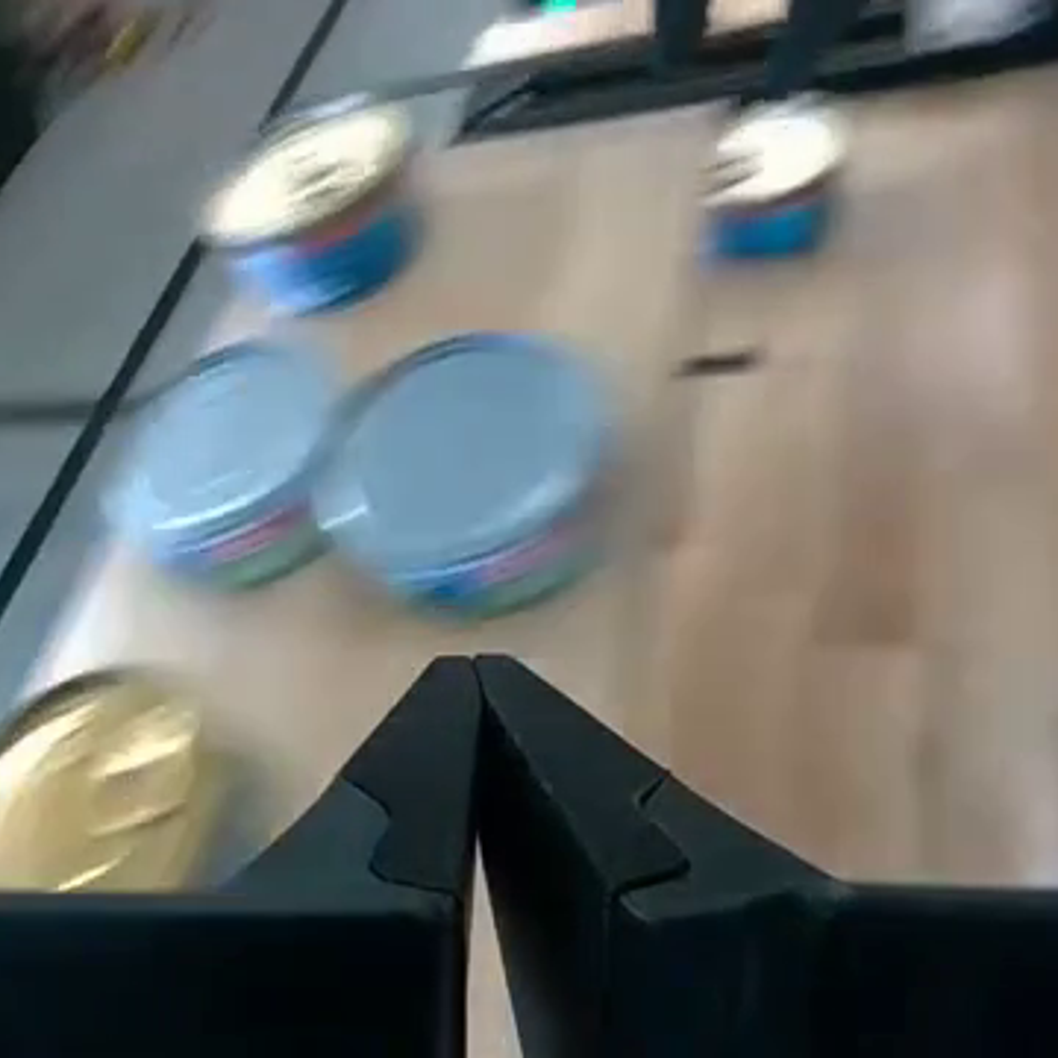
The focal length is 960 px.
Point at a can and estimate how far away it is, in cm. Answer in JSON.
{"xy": [312, 218], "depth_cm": 35.7}
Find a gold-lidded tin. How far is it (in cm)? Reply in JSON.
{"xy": [89, 797], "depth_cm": 25.1}
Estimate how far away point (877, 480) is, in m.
0.42
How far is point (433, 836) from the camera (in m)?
0.06
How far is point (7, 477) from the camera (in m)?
2.26
